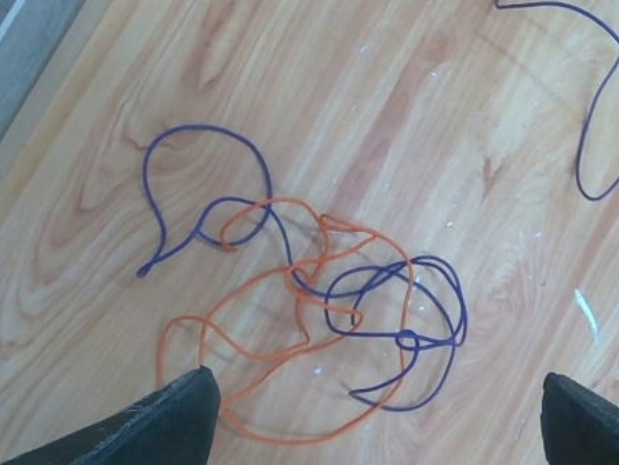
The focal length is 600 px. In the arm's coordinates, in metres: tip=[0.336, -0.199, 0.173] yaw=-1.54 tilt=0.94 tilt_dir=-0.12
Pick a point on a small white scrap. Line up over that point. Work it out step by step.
Small white scrap: at (579, 298)
Spot straight below the gripper: (314, 359)
Error right in the image ~ 0.155 m
Error up in the image ~ 0.035 m
Image right, in the arm's axes = (cos(yaw), sin(yaw)) = (cos(-1.54), sin(-1.54)) = (0.031, -1.000)
Image up, in the arm's axes = (-sin(yaw), cos(yaw)) = (1.000, 0.031)
Move = error right * image right + error up * image up = 0.155 * (0.031, -1.000) + 0.035 * (1.000, 0.031) = (0.040, -0.154) m
New position = tip + move = (0.336, -0.199) + (0.040, -0.154) = (0.376, -0.353) m
Length of the move = sqrt(0.040**2 + (-0.154)**2) = 0.159 m
Lined up before moving (within 0.02 m)? 0.159 >= 0.02, so no
